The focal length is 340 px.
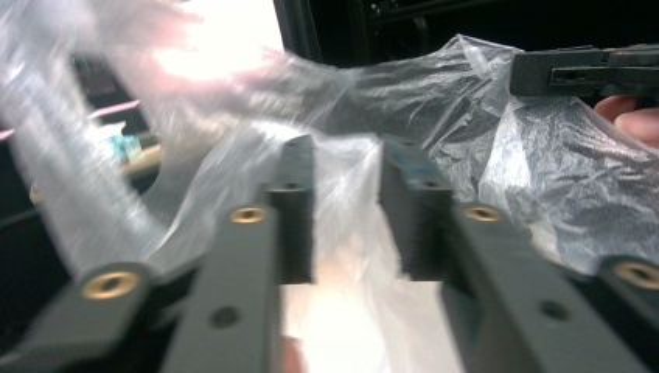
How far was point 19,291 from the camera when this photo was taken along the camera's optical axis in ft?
3.940

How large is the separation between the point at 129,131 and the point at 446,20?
46.65 inches

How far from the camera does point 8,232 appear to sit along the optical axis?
74.9 cm

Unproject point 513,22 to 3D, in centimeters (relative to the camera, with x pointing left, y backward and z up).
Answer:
(-58.9, -107.3, 52.8)

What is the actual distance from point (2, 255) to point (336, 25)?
150.4 centimetres

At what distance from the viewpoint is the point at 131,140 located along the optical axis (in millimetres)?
1152

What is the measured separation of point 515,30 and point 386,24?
0.471 metres

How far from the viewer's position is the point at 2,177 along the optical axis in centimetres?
99.0

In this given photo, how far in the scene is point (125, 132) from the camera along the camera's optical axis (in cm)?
113.1

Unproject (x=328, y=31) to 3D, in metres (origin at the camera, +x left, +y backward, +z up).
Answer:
(0.005, -1.506, 0.695)

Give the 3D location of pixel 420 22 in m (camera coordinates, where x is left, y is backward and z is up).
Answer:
(-0.336, -1.248, 0.612)

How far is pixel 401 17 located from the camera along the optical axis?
4.149ft

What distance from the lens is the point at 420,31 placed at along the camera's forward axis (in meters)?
1.276

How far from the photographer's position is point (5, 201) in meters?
0.985

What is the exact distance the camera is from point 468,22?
3.794 feet

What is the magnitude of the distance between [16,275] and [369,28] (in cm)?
158.4
